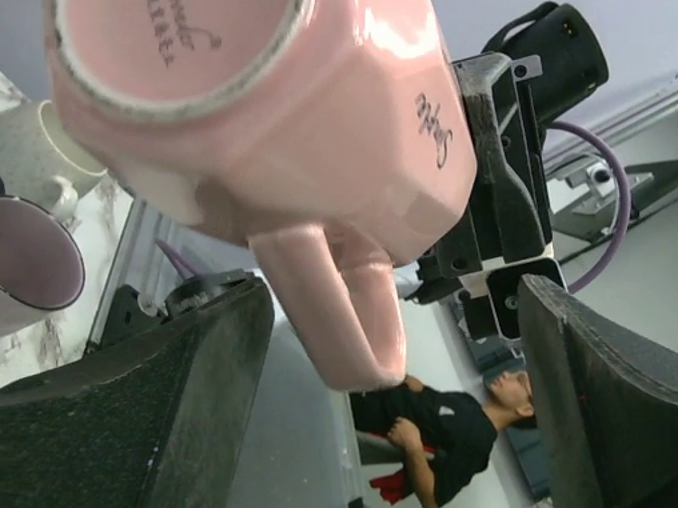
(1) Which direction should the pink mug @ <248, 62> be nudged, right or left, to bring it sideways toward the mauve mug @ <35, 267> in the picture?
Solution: Left
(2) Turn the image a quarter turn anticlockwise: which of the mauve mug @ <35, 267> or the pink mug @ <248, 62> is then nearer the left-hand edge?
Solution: The pink mug
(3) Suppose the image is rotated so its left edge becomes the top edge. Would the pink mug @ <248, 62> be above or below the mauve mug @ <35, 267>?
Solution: Below
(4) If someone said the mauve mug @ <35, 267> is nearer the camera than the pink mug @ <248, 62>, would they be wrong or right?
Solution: Wrong
